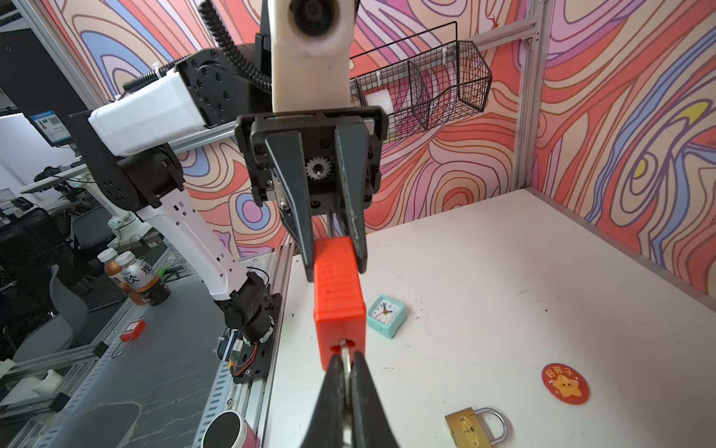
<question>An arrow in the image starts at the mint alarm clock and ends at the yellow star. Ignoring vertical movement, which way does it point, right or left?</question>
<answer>Right</answer>
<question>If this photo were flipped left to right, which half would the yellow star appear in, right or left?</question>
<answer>Left</answer>
